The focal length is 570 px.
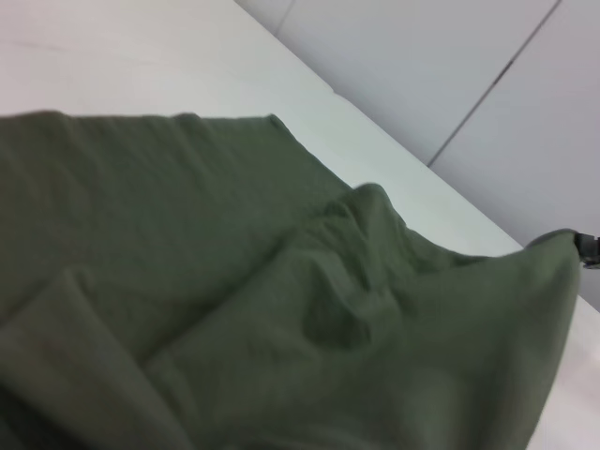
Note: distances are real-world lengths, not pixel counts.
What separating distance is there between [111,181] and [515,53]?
750 mm

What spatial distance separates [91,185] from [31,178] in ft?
0.124

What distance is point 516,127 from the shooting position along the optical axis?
94.0cm

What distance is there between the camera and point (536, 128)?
0.925 m

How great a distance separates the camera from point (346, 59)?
1.061m

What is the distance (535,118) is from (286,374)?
0.749m

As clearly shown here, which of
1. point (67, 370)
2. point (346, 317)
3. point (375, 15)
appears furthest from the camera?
point (375, 15)

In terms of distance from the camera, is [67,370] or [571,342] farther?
[571,342]

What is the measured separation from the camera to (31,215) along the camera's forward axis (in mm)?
334

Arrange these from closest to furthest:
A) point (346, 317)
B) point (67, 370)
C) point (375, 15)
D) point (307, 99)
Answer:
point (67, 370), point (346, 317), point (307, 99), point (375, 15)

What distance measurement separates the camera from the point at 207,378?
30.7 centimetres

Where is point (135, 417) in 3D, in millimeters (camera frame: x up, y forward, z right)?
(-86, 263, -72)

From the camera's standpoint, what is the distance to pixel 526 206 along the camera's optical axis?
0.951m

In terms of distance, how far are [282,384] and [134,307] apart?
0.096 metres

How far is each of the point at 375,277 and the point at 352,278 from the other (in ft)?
0.102

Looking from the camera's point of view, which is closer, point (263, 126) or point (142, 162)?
point (142, 162)

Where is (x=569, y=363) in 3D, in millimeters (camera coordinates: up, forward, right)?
(-153, 657, 313)

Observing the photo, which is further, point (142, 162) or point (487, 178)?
point (487, 178)

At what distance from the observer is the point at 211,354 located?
320 millimetres

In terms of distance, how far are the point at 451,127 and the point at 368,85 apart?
17.0 centimetres

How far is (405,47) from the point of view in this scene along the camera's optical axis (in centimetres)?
100.5

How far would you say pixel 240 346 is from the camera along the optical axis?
33.6 cm

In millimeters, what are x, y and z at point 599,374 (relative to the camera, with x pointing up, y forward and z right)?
(-172, 681, 361)
